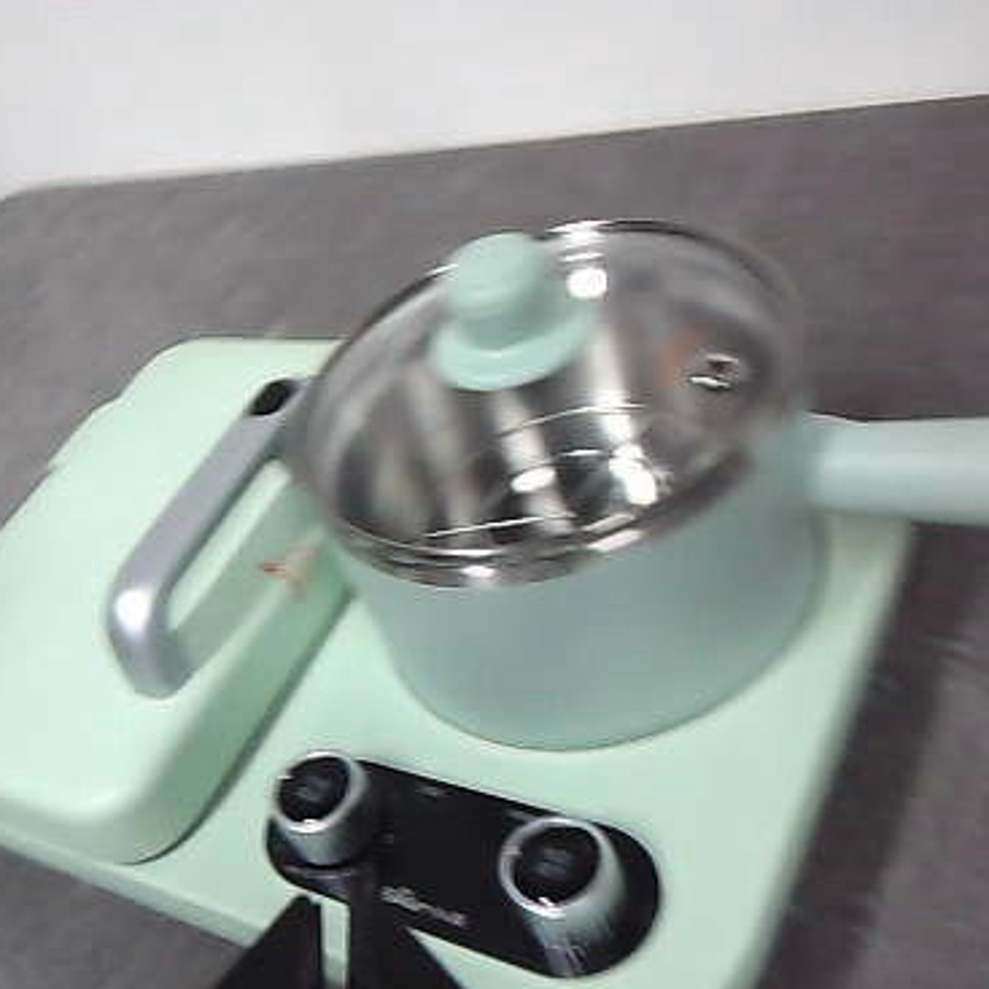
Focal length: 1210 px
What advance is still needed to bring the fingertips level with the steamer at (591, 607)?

8.4 inches

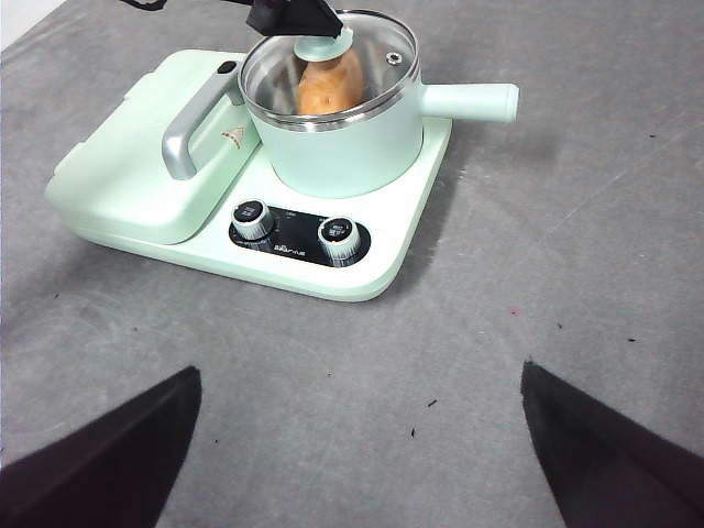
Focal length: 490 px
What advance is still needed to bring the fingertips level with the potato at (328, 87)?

13.5 inches

